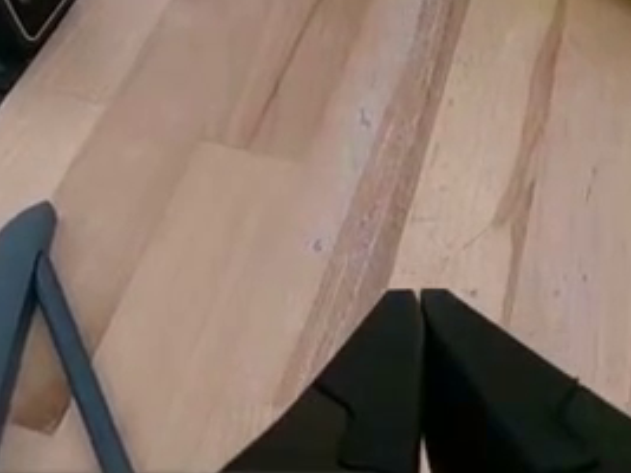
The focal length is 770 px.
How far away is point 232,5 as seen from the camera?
371 mm

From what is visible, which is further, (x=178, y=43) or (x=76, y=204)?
(x=178, y=43)

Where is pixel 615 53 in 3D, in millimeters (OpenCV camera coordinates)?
(144, -88, 357)

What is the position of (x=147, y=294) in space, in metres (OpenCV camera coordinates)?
(-0.063, 0.021, 0.292)

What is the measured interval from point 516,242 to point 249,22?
166 mm

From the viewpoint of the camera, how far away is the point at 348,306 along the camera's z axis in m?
0.290

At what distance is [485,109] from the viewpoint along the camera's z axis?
1.112 ft

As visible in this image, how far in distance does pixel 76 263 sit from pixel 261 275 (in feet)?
0.234

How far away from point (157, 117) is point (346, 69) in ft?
0.290

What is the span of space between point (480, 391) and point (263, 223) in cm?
23.8

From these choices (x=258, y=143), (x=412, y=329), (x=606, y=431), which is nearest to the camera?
(x=606, y=431)

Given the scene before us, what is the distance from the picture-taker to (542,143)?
1.082 ft

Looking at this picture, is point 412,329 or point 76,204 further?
point 76,204

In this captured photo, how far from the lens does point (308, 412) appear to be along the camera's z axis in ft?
0.229

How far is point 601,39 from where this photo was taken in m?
0.362

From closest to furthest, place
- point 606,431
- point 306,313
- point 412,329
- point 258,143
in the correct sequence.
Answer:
point 606,431 < point 412,329 < point 306,313 < point 258,143

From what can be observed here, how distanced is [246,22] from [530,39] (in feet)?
0.451

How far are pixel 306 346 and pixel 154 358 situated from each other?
0.054m

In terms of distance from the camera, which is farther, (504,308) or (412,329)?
(504,308)

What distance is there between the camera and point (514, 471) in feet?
0.211

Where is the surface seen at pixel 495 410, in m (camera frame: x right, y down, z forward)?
(0.016, 0.016, 0.070)

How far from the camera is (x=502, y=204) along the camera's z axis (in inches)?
12.33

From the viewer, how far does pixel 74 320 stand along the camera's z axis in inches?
11.29
